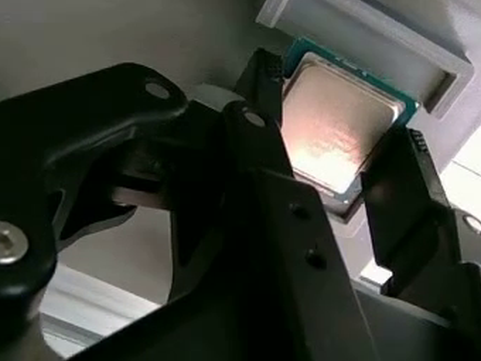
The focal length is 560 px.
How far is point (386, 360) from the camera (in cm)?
7.7
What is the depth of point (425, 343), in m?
0.08
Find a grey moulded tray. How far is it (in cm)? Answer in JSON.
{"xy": [310, 6], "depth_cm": 14.2}
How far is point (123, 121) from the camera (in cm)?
9.6
